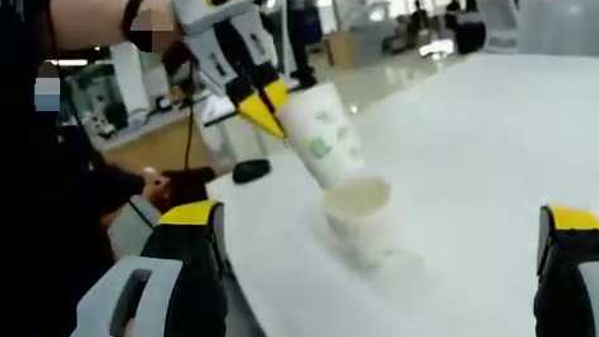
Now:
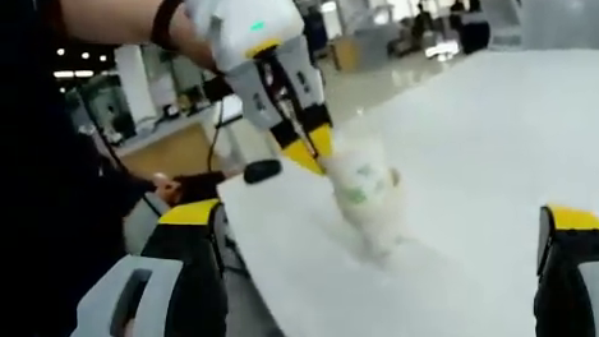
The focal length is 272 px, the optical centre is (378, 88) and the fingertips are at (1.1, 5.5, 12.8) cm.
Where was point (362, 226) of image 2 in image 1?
[350, 238]
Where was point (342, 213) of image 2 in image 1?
[331, 224]
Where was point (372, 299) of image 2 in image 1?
[362, 309]
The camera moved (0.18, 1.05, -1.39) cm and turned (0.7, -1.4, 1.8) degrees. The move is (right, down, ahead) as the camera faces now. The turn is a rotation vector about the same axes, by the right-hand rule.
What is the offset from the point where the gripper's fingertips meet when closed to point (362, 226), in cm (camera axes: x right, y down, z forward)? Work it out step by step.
Same point in image 1: (350, 238)
Lens distortion: too large to triangulate
Depth by eye: about 25.2 cm
Right of the camera: about -1.7 cm
Down from the camera: about 14.1 cm
Offset = (right, down, depth) - fingertips = (-1.7, 14.1, 25.2) - (1.1, 5.5, 12.8) = (-2.8, 8.6, 12.4) cm
Between the fingers? no
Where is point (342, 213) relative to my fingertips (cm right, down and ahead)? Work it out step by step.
Same point in image 1: (331, 224)
Lens distortion: too large to triangulate
Depth by eye: about 25.8 cm
Right of the camera: about -3.7 cm
Down from the camera: about 12.9 cm
Offset = (right, down, depth) - fingertips = (-3.7, 12.9, 25.8) - (1.1, 5.5, 12.8) = (-4.8, 7.4, 13.0) cm
Between the fingers? no
